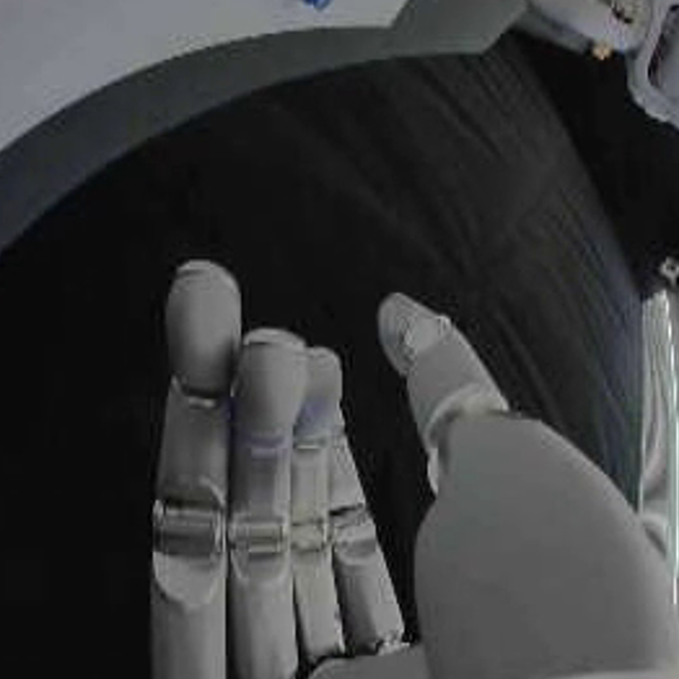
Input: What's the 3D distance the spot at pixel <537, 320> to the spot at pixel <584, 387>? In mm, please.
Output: ~403 millimeters
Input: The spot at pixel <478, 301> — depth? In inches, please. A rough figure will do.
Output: 39 inches from the camera.
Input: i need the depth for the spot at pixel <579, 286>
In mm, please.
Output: Estimated at 1488 millimeters.
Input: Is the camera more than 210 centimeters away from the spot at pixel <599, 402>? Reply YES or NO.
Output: NO
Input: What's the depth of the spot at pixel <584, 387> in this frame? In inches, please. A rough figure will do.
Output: The camera is 50 inches from the spot at pixel <584, 387>.
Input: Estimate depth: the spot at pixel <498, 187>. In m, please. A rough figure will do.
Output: Somewhere near 1.26 meters.
